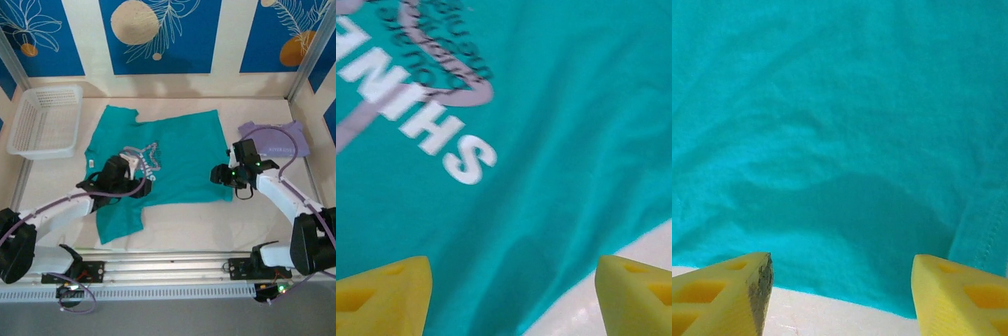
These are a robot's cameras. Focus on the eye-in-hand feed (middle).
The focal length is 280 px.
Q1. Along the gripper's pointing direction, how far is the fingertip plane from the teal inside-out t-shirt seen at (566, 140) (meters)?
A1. Roughly 0.130 meters

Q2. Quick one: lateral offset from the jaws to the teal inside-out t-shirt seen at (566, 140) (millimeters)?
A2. Right by 41 millimeters

